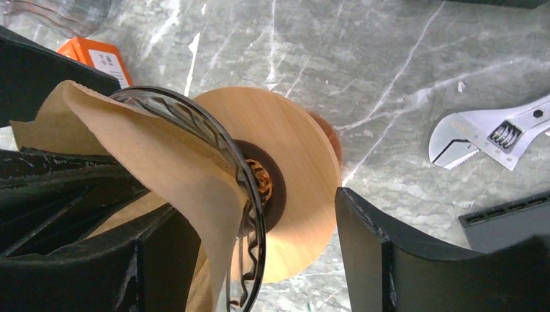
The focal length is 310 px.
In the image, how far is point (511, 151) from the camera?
24.2cm

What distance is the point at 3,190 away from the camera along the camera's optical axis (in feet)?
0.33

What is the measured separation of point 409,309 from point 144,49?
0.38 m

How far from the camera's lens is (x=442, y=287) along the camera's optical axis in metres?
0.05

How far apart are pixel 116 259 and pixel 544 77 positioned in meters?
0.31

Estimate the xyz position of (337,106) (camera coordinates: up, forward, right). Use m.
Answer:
(0.047, 0.297, 0.060)

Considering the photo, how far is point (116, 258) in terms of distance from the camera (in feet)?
0.23

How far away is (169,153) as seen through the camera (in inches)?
4.44

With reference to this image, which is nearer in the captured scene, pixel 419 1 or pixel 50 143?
pixel 50 143

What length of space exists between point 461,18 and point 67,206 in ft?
0.97

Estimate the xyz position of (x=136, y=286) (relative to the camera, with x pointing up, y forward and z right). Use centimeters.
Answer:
(-3.3, 8.0, -3.5)

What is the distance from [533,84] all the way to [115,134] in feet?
0.98

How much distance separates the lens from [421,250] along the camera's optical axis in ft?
0.23

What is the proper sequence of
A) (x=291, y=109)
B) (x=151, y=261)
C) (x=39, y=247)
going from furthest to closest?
(x=291, y=109) > (x=39, y=247) > (x=151, y=261)

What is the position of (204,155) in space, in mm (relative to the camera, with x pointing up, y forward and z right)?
(0, 125, -28)

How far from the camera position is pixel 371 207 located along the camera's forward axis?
112 mm

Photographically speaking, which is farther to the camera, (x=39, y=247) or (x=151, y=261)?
(x=39, y=247)

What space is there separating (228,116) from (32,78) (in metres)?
0.10

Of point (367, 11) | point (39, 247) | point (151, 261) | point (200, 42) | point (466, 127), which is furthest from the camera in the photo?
point (200, 42)

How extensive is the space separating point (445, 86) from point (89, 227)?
275 mm

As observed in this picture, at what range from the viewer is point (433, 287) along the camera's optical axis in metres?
0.05

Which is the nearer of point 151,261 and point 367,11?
point 151,261

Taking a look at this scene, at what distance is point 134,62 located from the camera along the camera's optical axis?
366 mm
